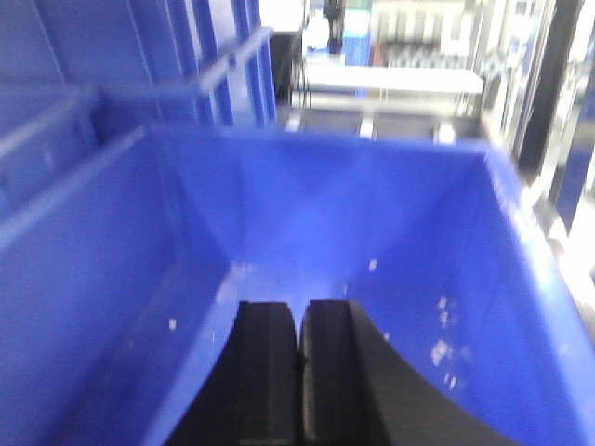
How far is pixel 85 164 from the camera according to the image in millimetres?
392

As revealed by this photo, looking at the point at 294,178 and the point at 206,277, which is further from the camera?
the point at 206,277

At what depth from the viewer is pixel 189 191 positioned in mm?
500

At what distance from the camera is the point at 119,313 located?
432 mm

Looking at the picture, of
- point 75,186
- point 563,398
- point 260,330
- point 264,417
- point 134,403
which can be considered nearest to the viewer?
point 264,417

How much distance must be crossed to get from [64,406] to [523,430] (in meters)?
0.328

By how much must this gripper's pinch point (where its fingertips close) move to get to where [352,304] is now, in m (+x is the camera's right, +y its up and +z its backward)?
(0.014, 0.007, 0.008)

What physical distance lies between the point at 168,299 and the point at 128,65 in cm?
24.5

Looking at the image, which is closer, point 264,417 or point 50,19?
point 264,417

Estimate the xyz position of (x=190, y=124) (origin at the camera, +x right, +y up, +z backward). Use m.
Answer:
(-0.110, 0.087, -0.475)

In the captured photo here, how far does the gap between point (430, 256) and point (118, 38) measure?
384 millimetres

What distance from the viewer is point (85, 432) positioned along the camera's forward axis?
36.6 cm

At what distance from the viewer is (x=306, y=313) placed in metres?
0.109

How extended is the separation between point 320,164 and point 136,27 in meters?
0.225

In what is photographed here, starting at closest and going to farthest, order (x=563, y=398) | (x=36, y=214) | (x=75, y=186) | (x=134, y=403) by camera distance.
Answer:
(x=563, y=398) < (x=36, y=214) < (x=75, y=186) < (x=134, y=403)

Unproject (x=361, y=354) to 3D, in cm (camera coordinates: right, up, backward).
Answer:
(1.3, -2.9, -9.1)

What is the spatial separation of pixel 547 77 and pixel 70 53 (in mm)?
668

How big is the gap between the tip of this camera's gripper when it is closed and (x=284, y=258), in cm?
40.1

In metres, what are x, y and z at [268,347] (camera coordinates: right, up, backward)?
(-0.006, -0.028, -0.094)

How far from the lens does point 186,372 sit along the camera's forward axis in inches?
16.30

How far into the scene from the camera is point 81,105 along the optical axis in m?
0.442

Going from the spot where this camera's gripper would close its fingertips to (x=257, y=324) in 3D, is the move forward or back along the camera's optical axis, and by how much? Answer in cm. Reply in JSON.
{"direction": "back", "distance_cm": 1.8}

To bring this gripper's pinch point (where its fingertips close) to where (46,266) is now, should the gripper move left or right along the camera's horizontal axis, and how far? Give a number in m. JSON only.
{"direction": "left", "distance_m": 0.180}

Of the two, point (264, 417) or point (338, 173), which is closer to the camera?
point (264, 417)

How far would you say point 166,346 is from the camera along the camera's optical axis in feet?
1.439

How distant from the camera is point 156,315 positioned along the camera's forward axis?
47.0cm

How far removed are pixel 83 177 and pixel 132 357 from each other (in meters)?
0.171
